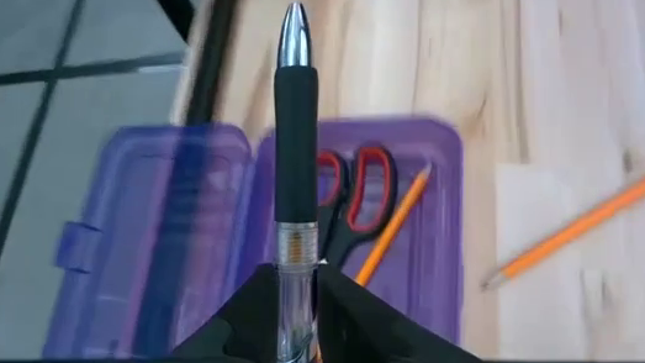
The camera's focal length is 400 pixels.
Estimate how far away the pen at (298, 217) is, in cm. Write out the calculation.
True span ≈ 1.0 cm
Opposite edges: (275, 217), (316, 217)
Span in pixels = 316 − 275 = 41 px
Depth = focal length × true span / span in pixels = 400 × 1.0 / 41 = 9.8 cm
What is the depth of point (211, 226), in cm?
31.9
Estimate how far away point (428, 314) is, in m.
0.251
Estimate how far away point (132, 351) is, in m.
0.307
